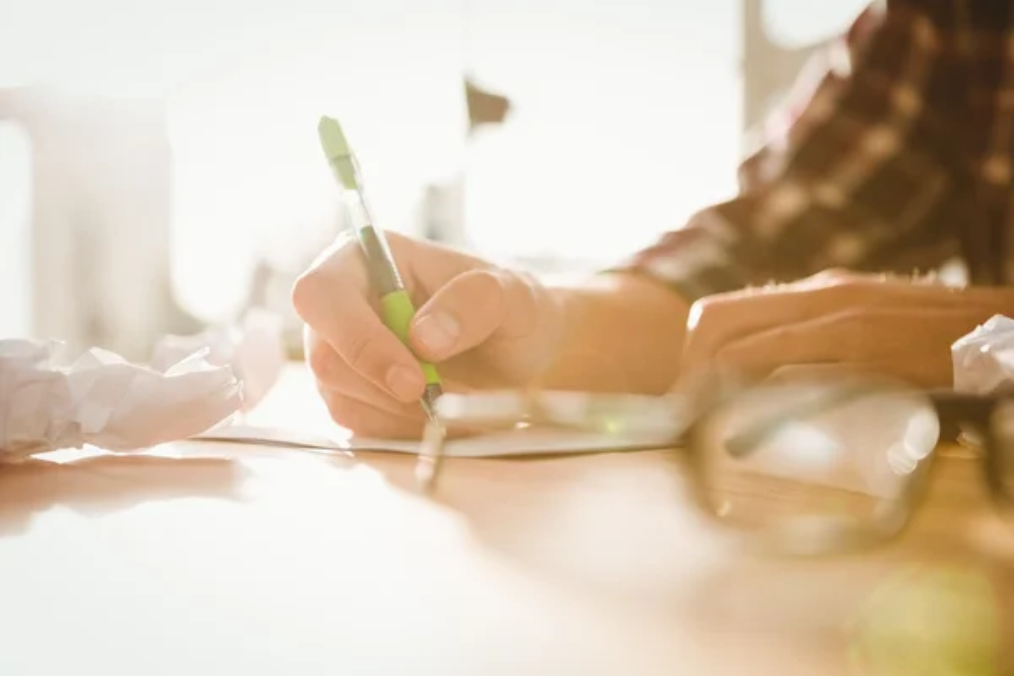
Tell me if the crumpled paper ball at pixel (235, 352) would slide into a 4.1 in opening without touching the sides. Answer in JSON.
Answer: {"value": true}
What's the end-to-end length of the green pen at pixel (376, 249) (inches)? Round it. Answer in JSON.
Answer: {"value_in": 5}
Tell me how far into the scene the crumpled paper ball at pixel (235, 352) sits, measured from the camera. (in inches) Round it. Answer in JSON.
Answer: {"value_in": 26}
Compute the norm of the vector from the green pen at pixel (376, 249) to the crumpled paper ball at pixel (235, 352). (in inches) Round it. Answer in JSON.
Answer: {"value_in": 5}
